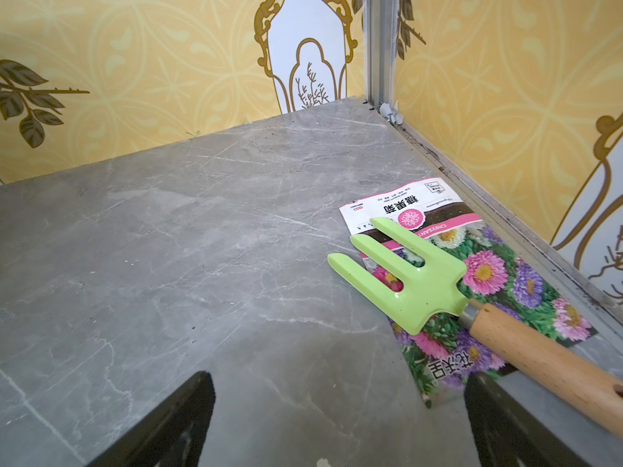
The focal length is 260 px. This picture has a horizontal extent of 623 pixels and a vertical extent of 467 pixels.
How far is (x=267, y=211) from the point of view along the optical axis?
28.9cm

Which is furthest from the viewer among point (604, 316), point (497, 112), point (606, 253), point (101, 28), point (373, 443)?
point (101, 28)

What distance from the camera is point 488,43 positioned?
27.1cm

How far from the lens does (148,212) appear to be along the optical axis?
319mm

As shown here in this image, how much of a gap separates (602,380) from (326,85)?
0.465 metres

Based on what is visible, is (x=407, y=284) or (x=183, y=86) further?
(x=183, y=86)

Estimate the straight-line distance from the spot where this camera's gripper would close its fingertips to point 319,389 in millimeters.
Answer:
80

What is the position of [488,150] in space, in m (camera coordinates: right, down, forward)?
(0.212, -0.093, 0.298)

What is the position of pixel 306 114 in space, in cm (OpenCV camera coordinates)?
(-0.6, -18.9, 45.4)

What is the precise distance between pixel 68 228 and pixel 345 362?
34.4 centimetres

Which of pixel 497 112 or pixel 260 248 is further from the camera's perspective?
pixel 497 112

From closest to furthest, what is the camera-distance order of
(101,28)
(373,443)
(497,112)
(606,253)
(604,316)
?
(373,443) < (604,316) < (606,253) < (497,112) < (101,28)

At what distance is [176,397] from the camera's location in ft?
0.265

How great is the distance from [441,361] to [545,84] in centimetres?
25.7

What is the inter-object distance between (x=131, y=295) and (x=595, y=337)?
1.139ft

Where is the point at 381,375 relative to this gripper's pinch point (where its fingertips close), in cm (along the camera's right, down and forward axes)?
(3.6, 3.2, 6.8)

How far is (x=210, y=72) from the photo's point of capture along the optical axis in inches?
16.23

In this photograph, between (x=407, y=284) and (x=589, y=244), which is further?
(x=589, y=244)

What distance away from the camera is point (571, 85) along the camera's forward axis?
0.209 m

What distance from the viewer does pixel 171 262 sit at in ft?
0.851

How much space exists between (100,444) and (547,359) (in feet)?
0.862

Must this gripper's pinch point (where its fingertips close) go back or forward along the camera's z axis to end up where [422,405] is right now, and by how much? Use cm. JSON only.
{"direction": "forward", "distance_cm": 5.3}

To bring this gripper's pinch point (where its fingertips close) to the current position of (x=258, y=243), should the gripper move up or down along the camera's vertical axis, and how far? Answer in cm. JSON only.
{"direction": "up", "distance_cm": 4.2}

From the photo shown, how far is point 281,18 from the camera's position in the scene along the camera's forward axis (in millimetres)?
384

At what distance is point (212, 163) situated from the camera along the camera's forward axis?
37.8 cm

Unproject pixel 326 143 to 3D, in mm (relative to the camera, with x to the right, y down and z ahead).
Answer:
(23, -121, 379)

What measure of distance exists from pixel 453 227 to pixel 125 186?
40.6 centimetres
